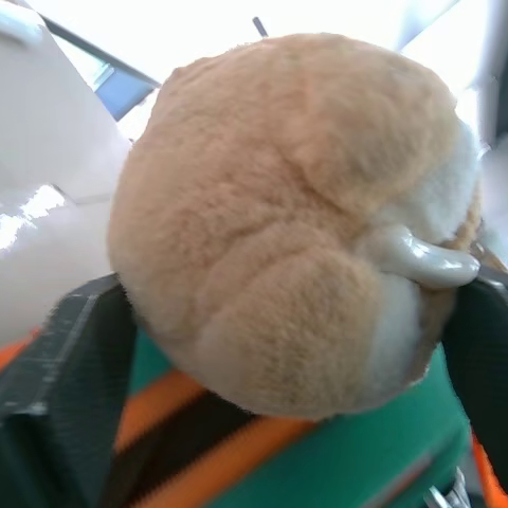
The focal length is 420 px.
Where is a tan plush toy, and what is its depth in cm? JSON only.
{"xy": [293, 222], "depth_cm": 7.2}
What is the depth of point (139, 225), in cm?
8.1
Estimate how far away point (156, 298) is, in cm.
8.0
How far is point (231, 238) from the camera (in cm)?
7.3
